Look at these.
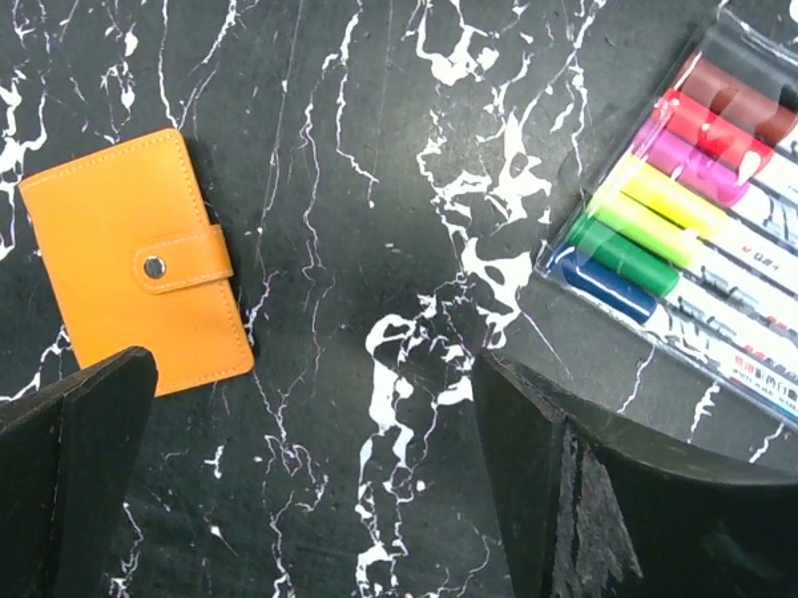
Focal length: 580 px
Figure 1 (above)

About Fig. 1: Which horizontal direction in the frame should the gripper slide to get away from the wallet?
Right.

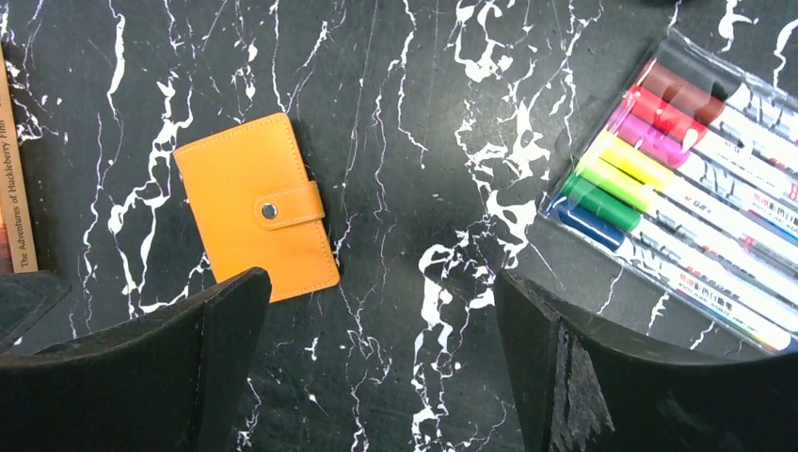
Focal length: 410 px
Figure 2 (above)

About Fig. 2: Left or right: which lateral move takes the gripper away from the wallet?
Right.

